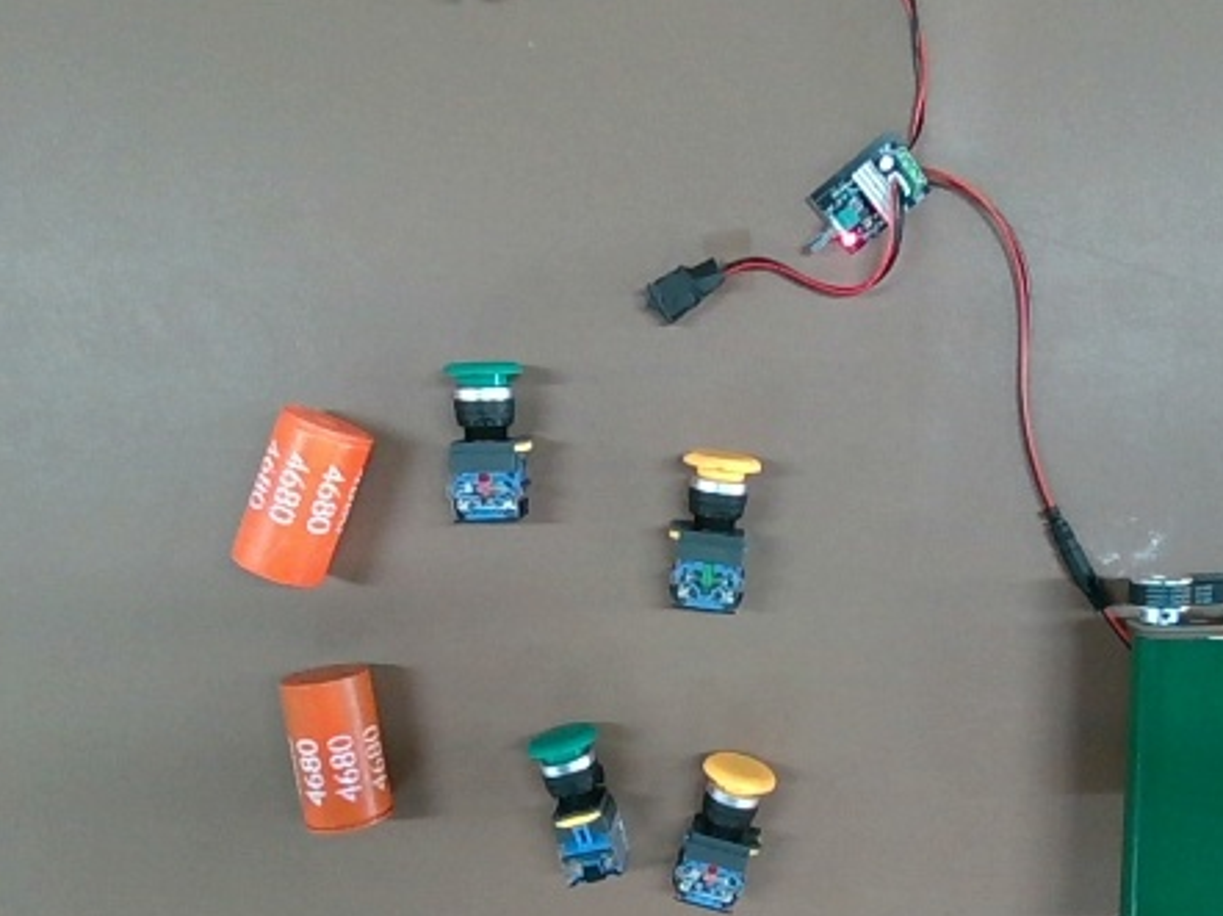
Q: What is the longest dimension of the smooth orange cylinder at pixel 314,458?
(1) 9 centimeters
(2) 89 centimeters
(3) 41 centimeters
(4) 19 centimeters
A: 1
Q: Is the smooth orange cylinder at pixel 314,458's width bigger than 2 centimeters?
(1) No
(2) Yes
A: 2
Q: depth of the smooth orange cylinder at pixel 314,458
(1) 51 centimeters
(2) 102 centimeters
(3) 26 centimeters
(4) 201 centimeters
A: 1
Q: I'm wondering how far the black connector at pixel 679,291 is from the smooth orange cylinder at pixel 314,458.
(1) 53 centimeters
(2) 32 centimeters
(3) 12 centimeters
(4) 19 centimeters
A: 4
